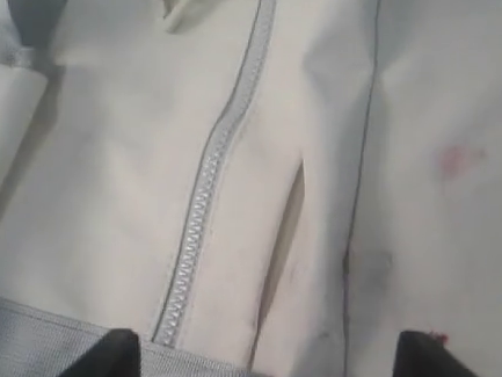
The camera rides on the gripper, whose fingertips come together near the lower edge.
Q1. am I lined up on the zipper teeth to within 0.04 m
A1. yes

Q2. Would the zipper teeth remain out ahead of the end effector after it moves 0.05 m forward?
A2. yes

